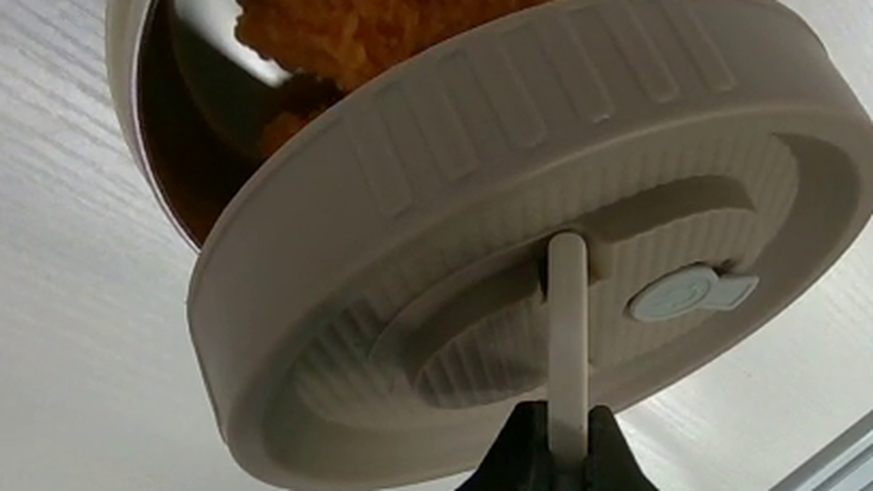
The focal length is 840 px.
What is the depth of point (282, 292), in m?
0.10
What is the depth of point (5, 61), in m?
0.18
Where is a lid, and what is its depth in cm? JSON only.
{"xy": [670, 123], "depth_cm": 9.4}
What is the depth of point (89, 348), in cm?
23.0
